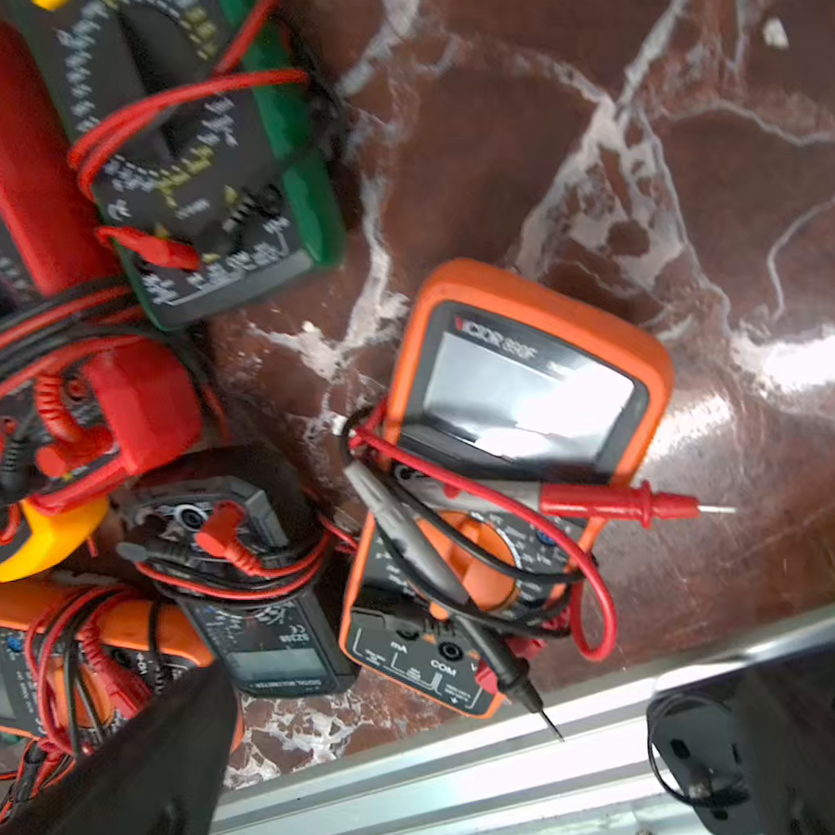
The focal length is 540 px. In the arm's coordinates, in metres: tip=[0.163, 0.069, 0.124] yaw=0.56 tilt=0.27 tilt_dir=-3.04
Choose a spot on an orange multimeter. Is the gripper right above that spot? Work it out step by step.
Orange multimeter: at (511, 466)
Where the gripper would land: (546, 462)
Offset right in the image ~ -0.011 m
Offset up in the image ~ -0.003 m
Image right, in the arm's axes = (cos(yaw), sin(yaw)) = (cos(0.56), sin(0.56)) = (0.847, 0.531)
Image up, in the arm's axes = (-sin(yaw), cos(yaw)) = (-0.531, 0.847)
Move = offset right * image right + offset up * image up = -0.011 * (0.847, 0.531) + (-0.003) * (-0.531, 0.847) = (-0.008, -0.008) m
New position = tip + move = (0.163, 0.069) + (-0.008, -0.008) = (0.155, 0.061) m
Distance to move = sqrt((-0.008)**2 + (-0.008)**2) = 0.011 m
Lined up (within 0.02 m)? 0.011 < 0.02, so yes
